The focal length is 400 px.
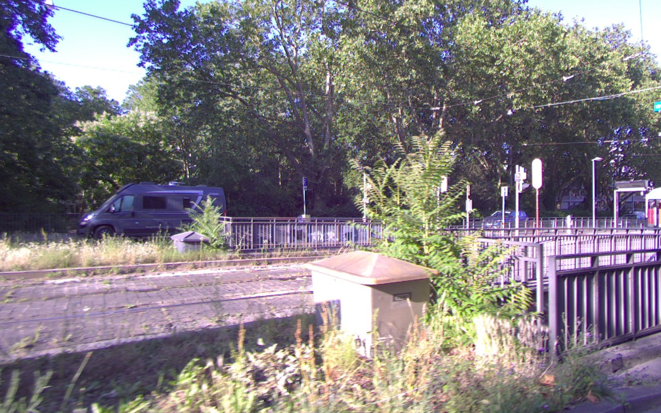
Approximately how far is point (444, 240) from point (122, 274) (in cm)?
770

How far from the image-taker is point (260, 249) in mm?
14187

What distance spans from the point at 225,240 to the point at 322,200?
18.3 metres

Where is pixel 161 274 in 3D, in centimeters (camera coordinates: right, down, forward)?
(-377, 146, 907)

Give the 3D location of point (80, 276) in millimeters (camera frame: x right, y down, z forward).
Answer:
(-5354, 1442, 8702)

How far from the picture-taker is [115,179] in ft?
180

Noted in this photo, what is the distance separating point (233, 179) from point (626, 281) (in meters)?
22.9

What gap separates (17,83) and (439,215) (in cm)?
2261

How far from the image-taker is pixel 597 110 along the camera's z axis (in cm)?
3784

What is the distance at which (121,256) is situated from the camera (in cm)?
1000

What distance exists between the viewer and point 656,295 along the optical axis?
4574 millimetres

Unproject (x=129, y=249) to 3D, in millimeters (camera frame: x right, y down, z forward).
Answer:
(-5054, 1031, 10181)

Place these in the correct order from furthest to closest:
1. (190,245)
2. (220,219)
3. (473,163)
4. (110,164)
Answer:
(110,164)
(473,163)
(220,219)
(190,245)

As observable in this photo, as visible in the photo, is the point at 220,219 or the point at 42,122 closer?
the point at 220,219

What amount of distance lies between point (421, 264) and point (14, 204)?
1068 inches

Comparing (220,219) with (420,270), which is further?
(220,219)

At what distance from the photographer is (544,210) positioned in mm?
45016

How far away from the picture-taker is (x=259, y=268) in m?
10.1

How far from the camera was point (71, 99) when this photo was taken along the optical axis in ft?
212

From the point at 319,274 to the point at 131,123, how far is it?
48089 mm

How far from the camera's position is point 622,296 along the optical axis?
419cm

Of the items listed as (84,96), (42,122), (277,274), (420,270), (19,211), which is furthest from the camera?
(84,96)

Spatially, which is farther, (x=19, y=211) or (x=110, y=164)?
(x=110, y=164)
